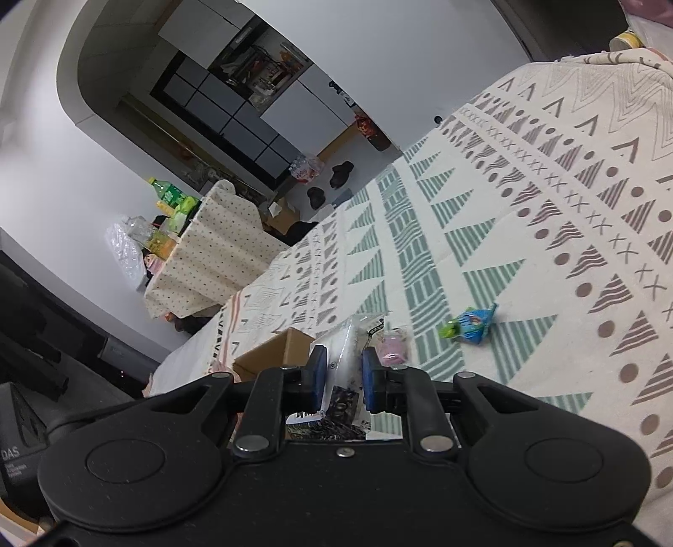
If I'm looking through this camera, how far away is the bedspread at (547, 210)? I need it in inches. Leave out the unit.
11.8
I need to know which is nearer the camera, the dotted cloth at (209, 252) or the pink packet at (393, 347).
pink packet
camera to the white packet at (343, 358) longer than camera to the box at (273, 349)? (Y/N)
N.
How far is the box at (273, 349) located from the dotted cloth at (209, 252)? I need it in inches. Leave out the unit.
28.3
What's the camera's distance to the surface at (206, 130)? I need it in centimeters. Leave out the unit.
302.2
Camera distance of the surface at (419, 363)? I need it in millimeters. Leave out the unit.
330
